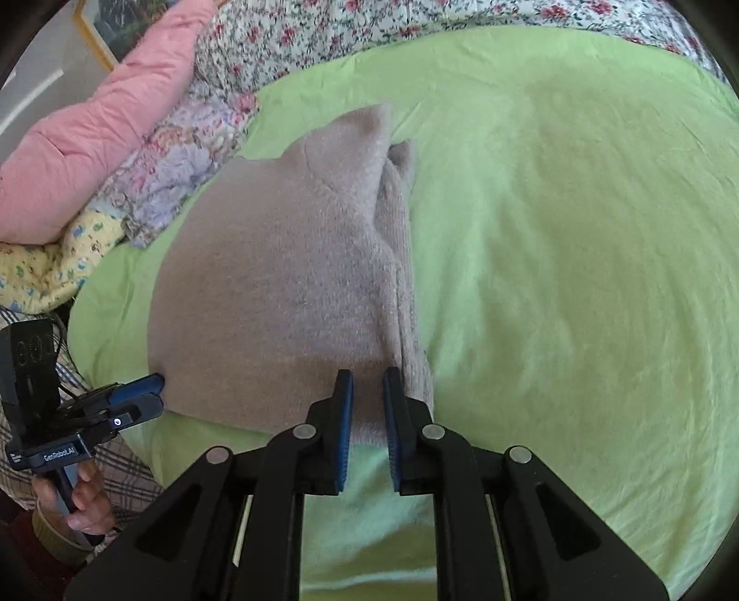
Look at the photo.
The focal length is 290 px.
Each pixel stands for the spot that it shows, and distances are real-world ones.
<question>How distant is the point at (447, 295) from the point at (574, 195)? Tell me briefly.</question>
<answer>roughly 122 mm</answer>
<question>Range to the point at (460, 279)? Answer in a sentence.</question>
<answer>I'd say 150 mm.</answer>
<question>depth from camera for the point at (574, 195)
Tell me briefly.</question>
<answer>Estimated at 146 mm.</answer>
